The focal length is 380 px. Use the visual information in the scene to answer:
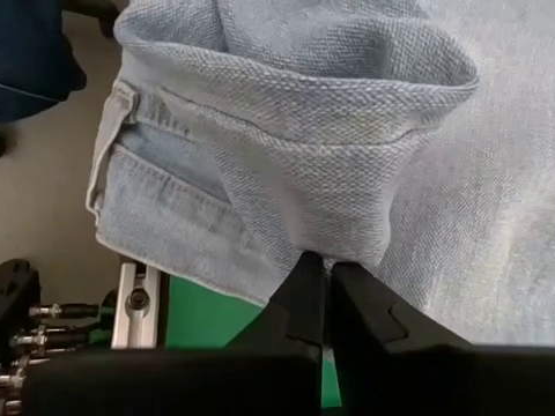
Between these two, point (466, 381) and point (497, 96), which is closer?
point (466, 381)

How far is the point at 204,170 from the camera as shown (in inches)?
6.51

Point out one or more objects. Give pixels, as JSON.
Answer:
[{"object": "hem", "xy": [176, 208]}]

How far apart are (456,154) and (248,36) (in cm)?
12.4

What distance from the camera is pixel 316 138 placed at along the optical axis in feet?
0.298

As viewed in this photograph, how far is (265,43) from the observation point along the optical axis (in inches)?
4.47

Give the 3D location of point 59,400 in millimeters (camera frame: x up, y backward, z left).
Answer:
(-18, -36, 21)

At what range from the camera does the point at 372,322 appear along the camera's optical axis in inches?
2.54

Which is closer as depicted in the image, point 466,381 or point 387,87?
point 466,381

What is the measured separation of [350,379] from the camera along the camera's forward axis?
0.265ft

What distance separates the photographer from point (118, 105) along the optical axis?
162 millimetres

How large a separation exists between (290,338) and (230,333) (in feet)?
0.568

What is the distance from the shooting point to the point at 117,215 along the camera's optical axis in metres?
0.172

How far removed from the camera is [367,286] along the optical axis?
0.077m

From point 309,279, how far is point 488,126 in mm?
161

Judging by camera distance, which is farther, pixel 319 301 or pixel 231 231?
pixel 231 231

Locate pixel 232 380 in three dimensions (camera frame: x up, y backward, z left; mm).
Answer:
(-16, -34, 4)

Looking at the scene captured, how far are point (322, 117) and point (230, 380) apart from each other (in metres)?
0.066
